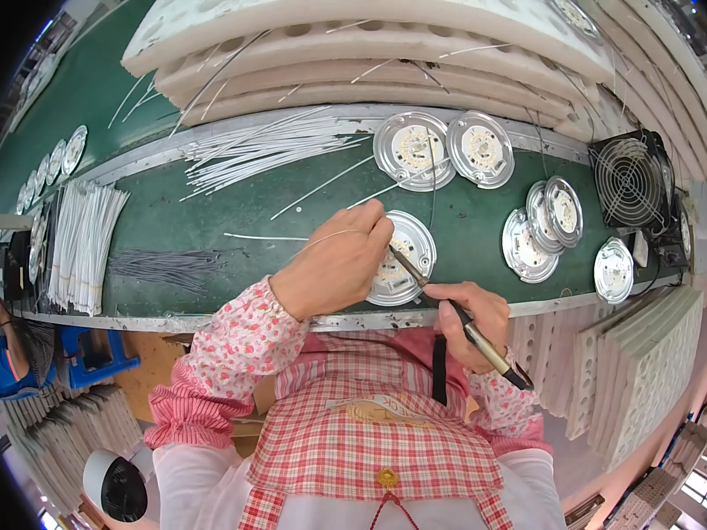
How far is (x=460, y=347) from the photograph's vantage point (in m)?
0.235

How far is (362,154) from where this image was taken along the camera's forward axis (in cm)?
30.5

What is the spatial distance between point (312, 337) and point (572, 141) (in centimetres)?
54.8

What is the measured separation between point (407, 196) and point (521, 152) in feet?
0.634

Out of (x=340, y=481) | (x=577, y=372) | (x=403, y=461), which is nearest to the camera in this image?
(x=340, y=481)

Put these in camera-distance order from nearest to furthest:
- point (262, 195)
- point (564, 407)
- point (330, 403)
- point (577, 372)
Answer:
point (330, 403) → point (262, 195) → point (577, 372) → point (564, 407)

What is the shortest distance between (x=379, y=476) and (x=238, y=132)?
395 millimetres

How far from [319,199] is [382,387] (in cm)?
25.0

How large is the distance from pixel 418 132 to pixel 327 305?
231 mm

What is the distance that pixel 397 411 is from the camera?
0.270m

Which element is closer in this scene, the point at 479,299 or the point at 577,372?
the point at 479,299

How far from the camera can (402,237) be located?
0.306 metres

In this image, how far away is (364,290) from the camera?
263 millimetres

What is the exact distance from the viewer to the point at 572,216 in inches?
12.17

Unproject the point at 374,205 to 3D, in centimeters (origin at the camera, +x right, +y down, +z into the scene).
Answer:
(2.0, -5.8, 26.0)

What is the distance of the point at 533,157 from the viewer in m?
0.314

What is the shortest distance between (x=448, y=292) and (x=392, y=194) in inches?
5.33

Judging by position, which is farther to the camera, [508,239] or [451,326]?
[508,239]

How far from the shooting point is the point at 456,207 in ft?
1.022

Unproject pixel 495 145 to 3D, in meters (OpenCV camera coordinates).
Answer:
(0.185, -0.164, 0.302)

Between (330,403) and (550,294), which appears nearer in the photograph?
(330,403)

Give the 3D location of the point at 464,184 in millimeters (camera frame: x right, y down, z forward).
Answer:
(136, -103, 310)

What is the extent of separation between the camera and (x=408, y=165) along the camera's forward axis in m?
0.302
